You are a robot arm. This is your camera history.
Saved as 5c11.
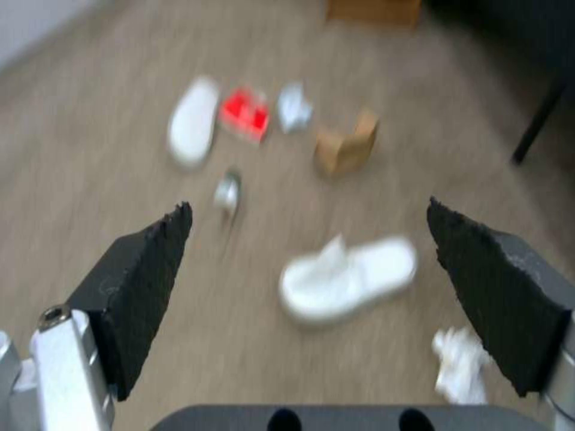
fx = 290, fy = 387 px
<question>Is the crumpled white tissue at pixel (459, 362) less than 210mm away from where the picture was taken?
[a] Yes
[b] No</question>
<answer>[b]</answer>
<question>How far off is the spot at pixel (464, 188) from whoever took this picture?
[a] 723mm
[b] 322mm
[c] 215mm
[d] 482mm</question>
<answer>[a]</answer>
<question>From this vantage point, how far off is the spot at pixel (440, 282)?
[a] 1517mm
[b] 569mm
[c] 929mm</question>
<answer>[b]</answer>
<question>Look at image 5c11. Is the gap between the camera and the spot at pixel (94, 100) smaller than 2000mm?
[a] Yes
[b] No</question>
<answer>[a]</answer>
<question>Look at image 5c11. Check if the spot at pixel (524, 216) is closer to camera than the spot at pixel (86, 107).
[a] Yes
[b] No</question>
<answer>[a]</answer>
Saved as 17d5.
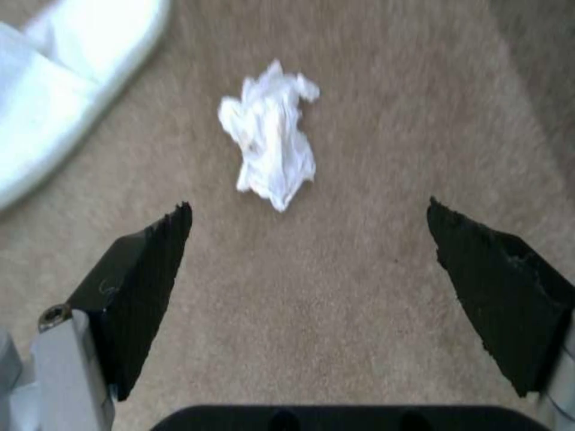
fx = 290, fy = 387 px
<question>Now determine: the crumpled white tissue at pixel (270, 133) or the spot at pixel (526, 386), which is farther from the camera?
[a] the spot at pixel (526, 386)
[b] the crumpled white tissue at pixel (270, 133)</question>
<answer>[b]</answer>
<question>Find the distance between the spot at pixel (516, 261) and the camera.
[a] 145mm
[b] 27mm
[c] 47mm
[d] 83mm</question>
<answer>[d]</answer>
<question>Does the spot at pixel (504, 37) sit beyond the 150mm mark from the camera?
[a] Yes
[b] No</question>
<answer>[a]</answer>
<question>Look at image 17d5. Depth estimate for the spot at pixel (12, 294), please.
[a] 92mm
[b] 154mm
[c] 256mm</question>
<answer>[c]</answer>
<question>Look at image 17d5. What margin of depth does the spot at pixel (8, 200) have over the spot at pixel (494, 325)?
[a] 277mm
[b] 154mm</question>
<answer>[b]</answer>
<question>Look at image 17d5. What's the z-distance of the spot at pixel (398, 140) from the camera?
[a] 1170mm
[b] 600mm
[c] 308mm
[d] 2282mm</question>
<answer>[c]</answer>
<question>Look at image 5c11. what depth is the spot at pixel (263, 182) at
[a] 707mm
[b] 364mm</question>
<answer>[a]</answer>
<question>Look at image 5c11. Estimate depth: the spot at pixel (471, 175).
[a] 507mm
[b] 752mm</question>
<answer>[b]</answer>
